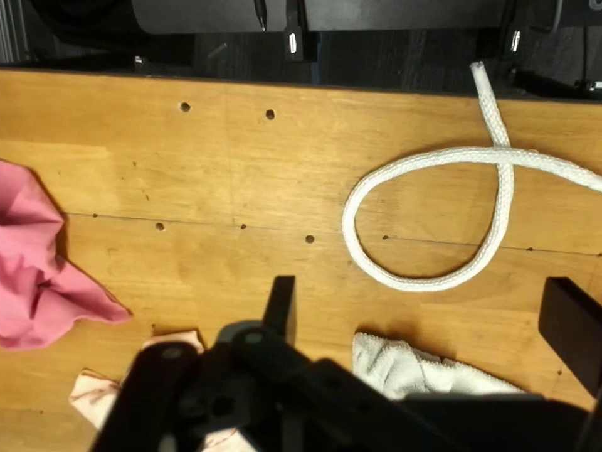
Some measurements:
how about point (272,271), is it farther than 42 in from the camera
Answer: No.
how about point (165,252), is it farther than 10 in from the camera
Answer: Yes.
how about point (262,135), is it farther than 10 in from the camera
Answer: Yes.
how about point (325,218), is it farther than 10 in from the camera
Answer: Yes.
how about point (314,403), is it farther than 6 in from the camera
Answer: No.
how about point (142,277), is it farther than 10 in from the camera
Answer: Yes.
